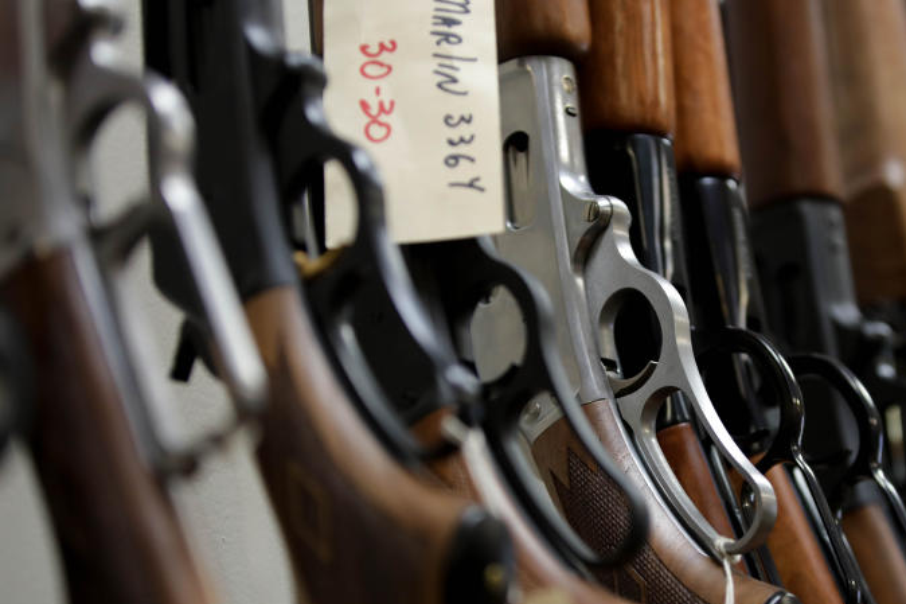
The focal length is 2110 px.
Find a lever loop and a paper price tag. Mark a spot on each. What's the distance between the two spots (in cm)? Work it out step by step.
Lever loop: pixel (523, 386), depth ~ 80.3 cm
Paper price tag: pixel (417, 85), depth ~ 86.8 cm
Gap in the image plane ~ 13.1 cm
Depth gap = 86.8 - 80.3 = 6.5 cm
Straight-line distance = sqrt(gap in the image plane**2 + depth gap**2) = sqrt(13.1**2 + 6.5**2) = 14.6 cm
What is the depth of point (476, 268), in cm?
83.9
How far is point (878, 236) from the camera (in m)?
1.335
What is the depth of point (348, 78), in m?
0.865
